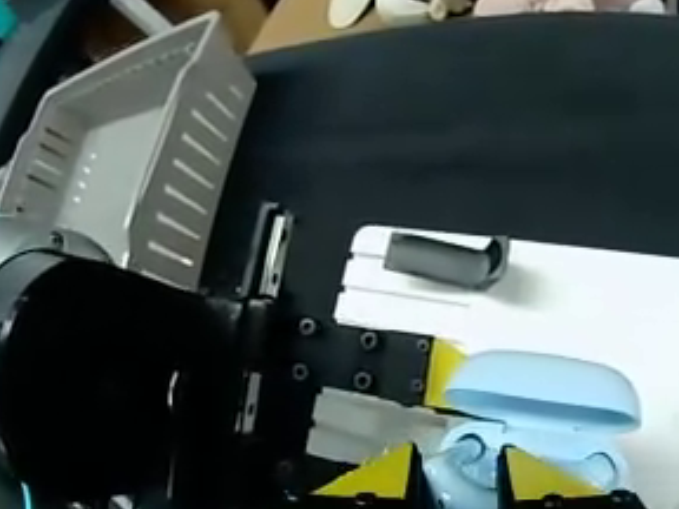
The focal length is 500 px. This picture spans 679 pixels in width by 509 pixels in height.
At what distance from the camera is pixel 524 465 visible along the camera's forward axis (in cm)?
9.1

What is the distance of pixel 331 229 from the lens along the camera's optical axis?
0.319 metres

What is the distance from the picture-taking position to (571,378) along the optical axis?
9.9 cm

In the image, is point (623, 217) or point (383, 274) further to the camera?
point (383, 274)

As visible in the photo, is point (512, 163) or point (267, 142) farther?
point (267, 142)

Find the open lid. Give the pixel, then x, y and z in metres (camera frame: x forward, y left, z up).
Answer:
(543,389), at (0.101, -0.044, -0.031)

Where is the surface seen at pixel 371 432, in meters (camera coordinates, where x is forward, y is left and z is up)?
(0.255, -0.014, -0.095)

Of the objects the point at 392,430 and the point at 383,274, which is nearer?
the point at 392,430

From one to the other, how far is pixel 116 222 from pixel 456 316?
1.200 ft

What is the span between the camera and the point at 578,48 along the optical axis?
270 mm

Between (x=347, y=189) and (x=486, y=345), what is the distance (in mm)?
140

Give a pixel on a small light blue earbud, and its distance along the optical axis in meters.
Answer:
(463,496), 0.096 meters

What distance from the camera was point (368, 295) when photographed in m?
0.280

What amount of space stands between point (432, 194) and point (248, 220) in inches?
5.59

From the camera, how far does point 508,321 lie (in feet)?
0.769

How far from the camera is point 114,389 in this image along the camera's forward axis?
13.0 centimetres

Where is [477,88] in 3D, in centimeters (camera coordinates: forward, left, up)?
(29.8, -8.5, 10.8)

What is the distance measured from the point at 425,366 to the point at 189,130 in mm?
281

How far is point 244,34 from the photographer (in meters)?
1.435
